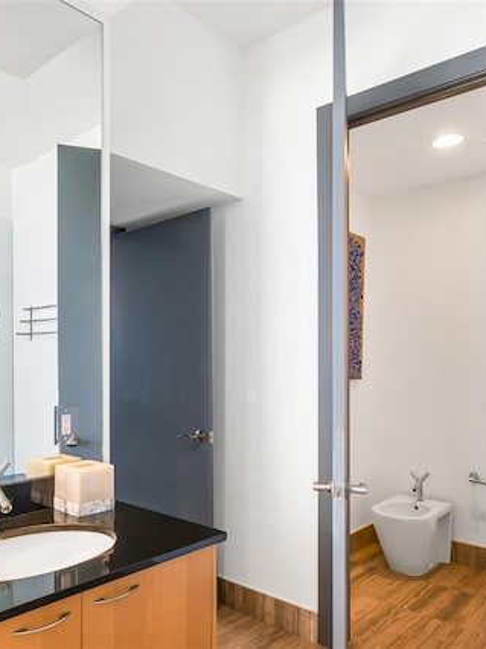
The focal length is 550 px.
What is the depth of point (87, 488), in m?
1.60
